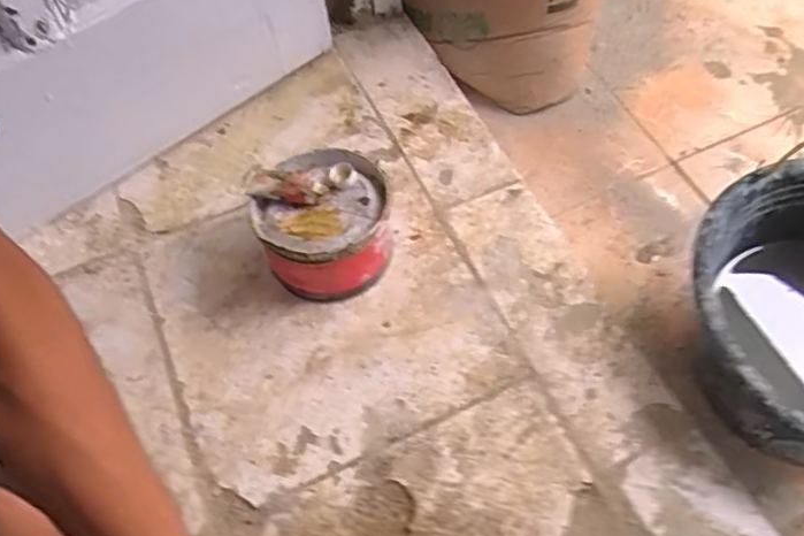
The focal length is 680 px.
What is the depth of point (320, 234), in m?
0.612
